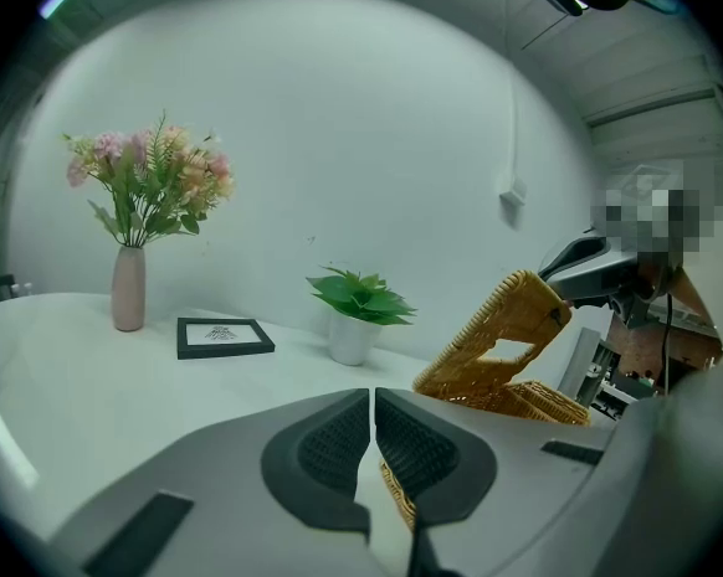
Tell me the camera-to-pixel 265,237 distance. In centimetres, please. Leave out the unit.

40.2

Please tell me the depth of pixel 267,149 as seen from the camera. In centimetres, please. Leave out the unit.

37.1

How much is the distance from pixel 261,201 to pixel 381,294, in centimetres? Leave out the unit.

34.6

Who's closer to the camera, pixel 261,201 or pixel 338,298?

pixel 338,298

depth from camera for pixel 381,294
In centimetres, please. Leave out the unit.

32.0

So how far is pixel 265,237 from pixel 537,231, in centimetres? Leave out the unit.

92.0

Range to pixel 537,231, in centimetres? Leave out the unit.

55.1

